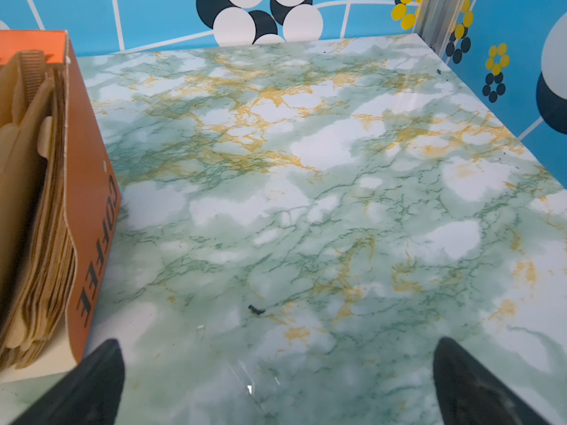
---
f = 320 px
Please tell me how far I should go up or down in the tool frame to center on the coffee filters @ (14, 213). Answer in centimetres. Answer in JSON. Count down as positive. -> {"down_cm": -1.3}
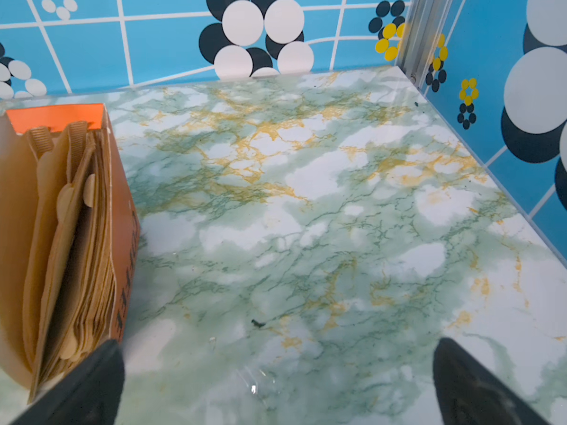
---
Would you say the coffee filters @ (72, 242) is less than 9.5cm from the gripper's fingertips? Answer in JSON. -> {"value": false}
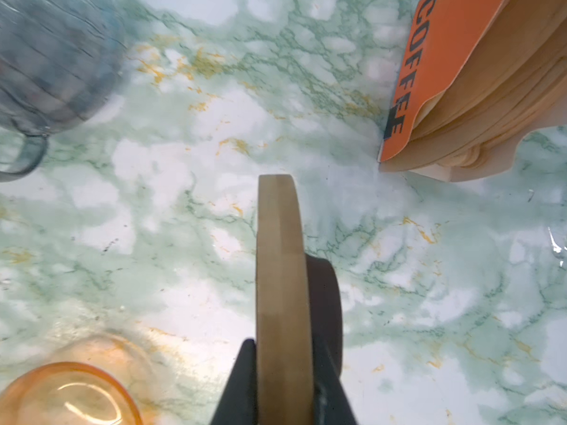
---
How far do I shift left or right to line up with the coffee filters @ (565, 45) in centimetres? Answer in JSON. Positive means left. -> {"left_cm": -12.2}
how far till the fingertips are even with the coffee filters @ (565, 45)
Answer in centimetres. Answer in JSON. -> {"value_cm": 7.9}
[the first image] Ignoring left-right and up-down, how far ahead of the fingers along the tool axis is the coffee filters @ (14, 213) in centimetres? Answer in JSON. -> {"value_cm": 5.2}
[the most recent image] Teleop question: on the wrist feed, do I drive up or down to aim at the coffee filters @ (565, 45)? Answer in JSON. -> {"value": "up"}
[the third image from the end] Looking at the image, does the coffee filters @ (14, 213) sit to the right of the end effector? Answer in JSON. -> {"value": false}
